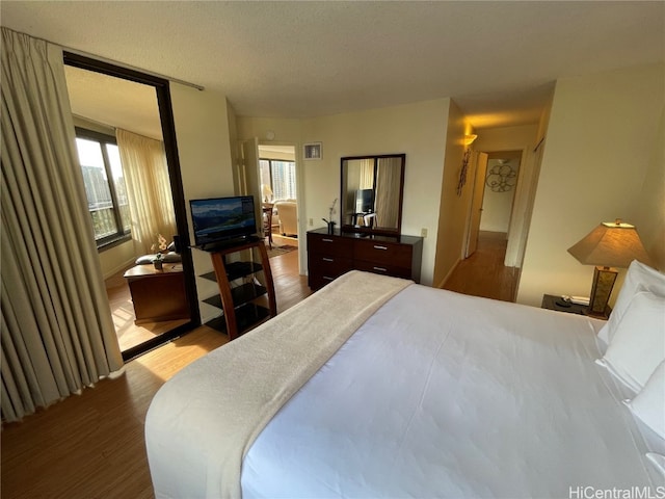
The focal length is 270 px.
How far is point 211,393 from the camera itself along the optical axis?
1.01 m

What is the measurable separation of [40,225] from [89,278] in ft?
1.47

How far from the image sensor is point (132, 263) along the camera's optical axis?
4227 millimetres

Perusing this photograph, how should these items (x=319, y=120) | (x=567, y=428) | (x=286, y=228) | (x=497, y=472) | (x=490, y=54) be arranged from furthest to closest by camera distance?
1. (x=286, y=228)
2. (x=319, y=120)
3. (x=490, y=54)
4. (x=567, y=428)
5. (x=497, y=472)

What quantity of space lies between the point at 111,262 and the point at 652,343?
5.24 meters

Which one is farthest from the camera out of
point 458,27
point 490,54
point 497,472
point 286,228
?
point 286,228

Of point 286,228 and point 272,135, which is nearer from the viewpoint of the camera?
point 272,135

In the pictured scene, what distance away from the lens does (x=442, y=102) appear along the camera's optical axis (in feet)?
9.29

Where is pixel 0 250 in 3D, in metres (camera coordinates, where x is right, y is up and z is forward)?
(-1.89, 0.00, 1.52)

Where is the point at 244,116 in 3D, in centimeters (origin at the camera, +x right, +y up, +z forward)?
(-118, 178, 357)

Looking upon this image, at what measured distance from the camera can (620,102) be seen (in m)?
2.09

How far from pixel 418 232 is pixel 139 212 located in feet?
12.2

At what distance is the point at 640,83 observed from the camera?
2023mm

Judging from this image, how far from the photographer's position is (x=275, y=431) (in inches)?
34.4

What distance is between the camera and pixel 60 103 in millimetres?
1707

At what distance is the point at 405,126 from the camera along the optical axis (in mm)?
3092

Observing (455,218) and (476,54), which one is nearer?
(476,54)

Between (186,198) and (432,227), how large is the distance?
268cm

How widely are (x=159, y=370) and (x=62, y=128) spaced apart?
73.0 inches

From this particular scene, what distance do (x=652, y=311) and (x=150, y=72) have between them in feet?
11.1

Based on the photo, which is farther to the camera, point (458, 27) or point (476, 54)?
point (476, 54)

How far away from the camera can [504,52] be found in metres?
1.81

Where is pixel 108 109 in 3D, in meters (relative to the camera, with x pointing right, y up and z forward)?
(-2.40, 1.50, 2.85)
